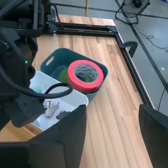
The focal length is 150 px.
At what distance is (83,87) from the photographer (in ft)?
1.535

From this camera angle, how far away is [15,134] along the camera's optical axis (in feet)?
1.383

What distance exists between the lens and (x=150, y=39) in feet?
8.187

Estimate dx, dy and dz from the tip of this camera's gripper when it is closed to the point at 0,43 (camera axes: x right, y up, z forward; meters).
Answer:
(-0.111, 0.063, 0.063)

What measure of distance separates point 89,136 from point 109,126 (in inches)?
2.90

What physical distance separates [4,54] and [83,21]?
2.414 feet

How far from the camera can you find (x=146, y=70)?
1972 mm

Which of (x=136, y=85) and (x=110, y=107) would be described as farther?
(x=136, y=85)

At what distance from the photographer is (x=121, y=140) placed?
459 millimetres

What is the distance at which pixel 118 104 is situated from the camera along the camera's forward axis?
0.539 meters

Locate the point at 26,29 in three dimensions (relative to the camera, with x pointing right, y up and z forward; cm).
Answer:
(-7.8, 7.5, 21.8)

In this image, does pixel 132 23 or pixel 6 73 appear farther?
pixel 132 23

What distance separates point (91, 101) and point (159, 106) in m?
1.383

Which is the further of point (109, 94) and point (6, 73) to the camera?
point (109, 94)

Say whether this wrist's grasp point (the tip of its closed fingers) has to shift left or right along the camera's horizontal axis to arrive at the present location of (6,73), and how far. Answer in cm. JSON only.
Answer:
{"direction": "left", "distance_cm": 11.0}

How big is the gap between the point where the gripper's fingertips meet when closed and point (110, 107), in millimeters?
431

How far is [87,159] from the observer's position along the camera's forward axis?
16.26 inches

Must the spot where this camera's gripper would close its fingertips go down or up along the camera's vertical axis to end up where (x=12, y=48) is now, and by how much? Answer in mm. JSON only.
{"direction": "up", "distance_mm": 58}

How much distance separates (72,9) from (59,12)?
10.81 inches

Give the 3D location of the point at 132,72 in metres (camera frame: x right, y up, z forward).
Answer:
(0.212, 0.049, 0.637)

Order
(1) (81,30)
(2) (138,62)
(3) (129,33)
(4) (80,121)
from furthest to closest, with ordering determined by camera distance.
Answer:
(3) (129,33)
(2) (138,62)
(1) (81,30)
(4) (80,121)

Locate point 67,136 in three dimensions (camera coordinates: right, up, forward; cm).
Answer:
(-0.6, -2.2, 6.3)

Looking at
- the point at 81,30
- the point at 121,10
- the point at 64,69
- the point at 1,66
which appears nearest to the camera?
the point at 1,66

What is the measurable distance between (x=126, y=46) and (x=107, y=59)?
132 millimetres

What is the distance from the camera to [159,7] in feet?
11.200

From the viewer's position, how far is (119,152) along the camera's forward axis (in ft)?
1.428

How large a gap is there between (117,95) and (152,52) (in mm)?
2024
